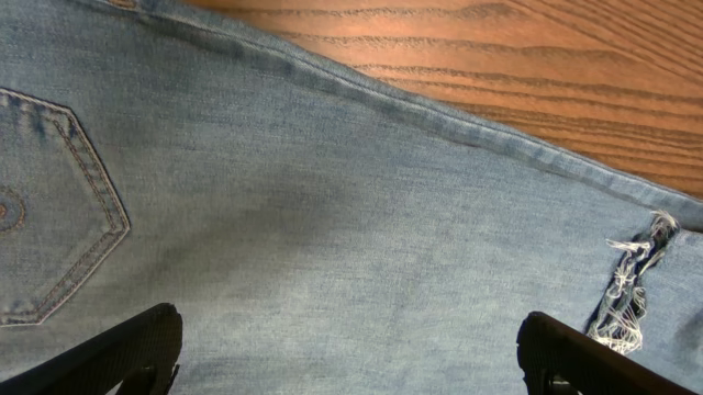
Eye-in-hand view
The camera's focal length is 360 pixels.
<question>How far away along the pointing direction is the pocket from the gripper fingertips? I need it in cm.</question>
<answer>8.5</answer>
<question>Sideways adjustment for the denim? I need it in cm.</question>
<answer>right: 0.2</answer>
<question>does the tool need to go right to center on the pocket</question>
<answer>No</answer>
